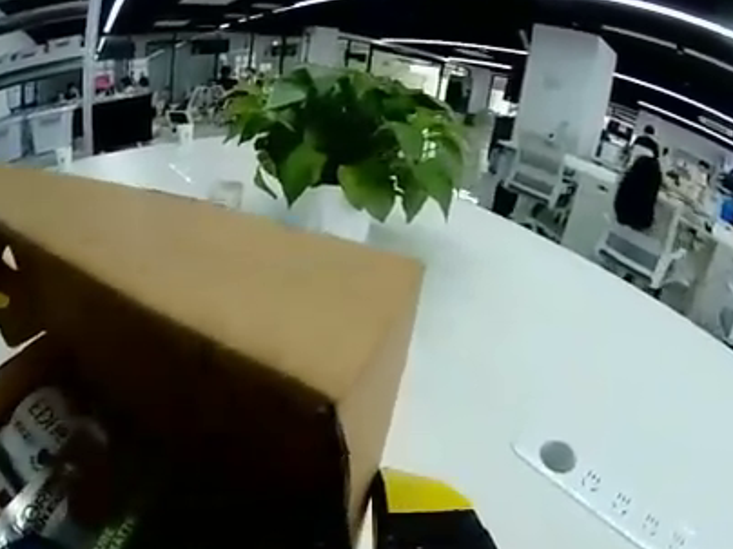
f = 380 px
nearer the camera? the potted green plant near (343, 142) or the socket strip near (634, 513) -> The socket strip.
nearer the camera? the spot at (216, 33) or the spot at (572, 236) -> The spot at (572, 236).
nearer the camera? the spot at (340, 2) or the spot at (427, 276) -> The spot at (427, 276).
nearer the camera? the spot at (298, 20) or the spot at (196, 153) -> The spot at (196, 153).
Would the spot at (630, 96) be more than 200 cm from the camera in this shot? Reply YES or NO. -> YES.
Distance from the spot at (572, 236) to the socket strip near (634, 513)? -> 285 cm.
